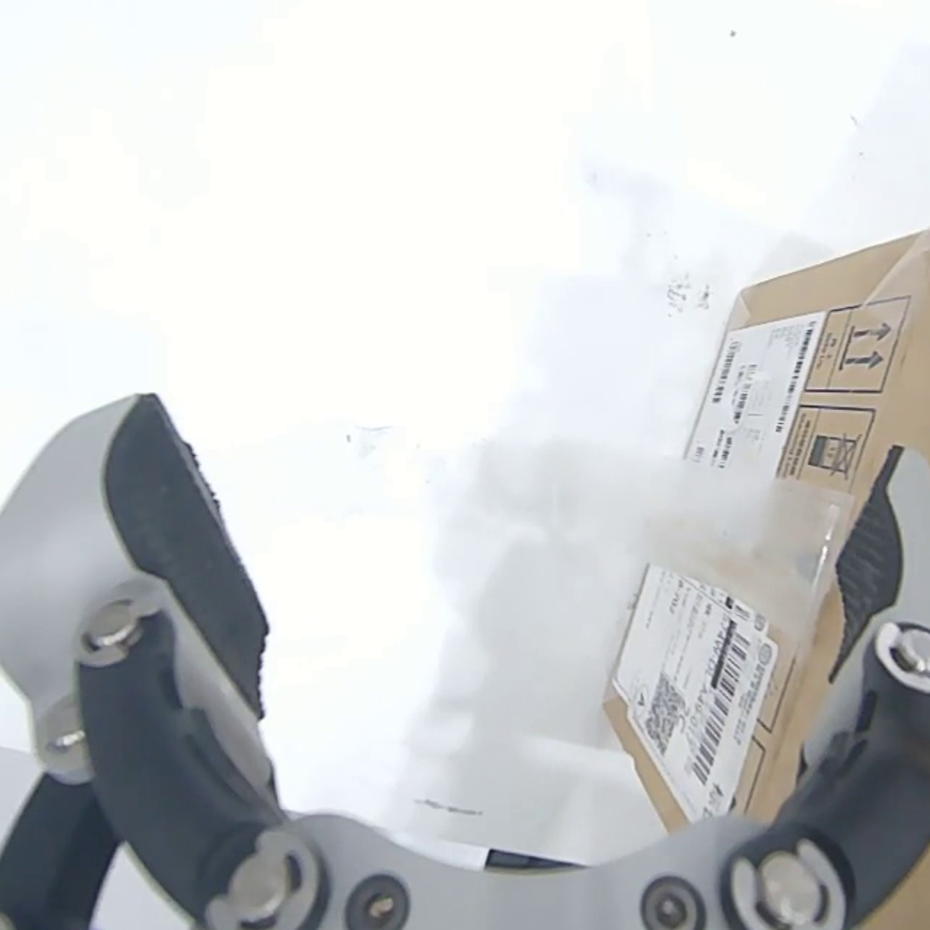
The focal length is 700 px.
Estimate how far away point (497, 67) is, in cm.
34.2
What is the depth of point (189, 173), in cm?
32.6
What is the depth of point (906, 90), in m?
0.371
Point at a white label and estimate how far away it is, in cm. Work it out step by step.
Position in the image: (695, 661)
Endpoints: (662, 774), (717, 592)
Apparent span = √((717 − 662)² + (774 − 592)²) = 190 px
Physical span ≈ 7.7 cm
Distance from the camera = focal length × physical span ÷ apparent span = 700 × 7.7 ÷ 190 = 28.4 cm
